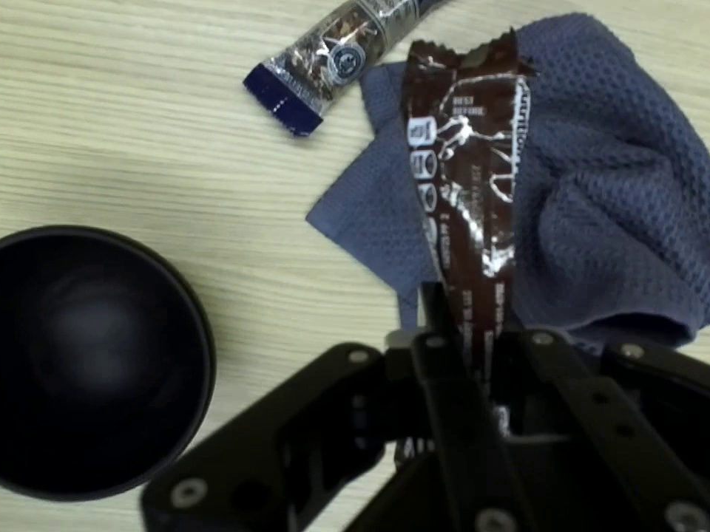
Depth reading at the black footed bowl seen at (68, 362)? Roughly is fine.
28 centimeters
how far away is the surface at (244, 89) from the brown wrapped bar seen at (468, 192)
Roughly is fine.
19 centimeters
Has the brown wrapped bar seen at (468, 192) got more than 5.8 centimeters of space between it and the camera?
yes
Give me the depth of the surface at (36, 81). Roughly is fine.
28 centimeters
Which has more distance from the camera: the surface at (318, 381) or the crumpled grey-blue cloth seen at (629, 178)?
the crumpled grey-blue cloth seen at (629, 178)
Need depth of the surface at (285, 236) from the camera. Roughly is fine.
30 centimeters
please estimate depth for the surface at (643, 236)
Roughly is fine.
25 centimeters
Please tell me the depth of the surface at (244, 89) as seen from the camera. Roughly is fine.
29 centimeters
